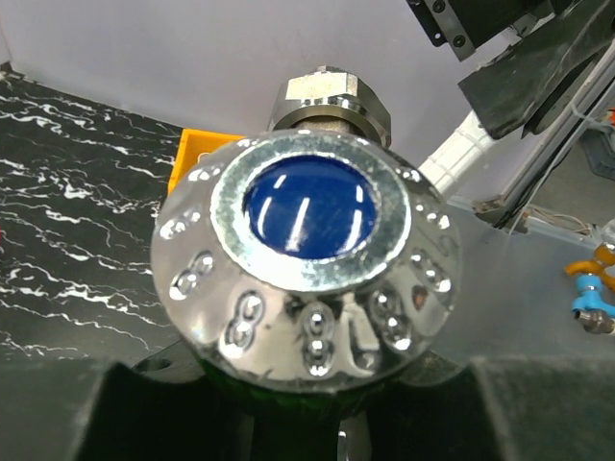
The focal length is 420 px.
What's the depth of pixel [363, 106] in this frame? (in inches)
5.0
What depth does the camera see pixel [405, 157] at? (in inches)
31.4
In this picture, how far from the camera is pixel [420, 50]? (in inches)
25.8
Judge whether pixel [495, 185] lies more than 20in away from the camera. Yes or no?
Yes
How far from the camera would you say pixel [521, 173] is? (in inches)
29.6
In this image, is pixel [36, 264] over 40in away from the camera? Yes or no?
No
Estimate the real-world distance between pixel [420, 50] and pixel [521, 173]. (in inches)
11.6
What's the distance from my viewpoint to pixel [532, 162]? (in inches)
28.6
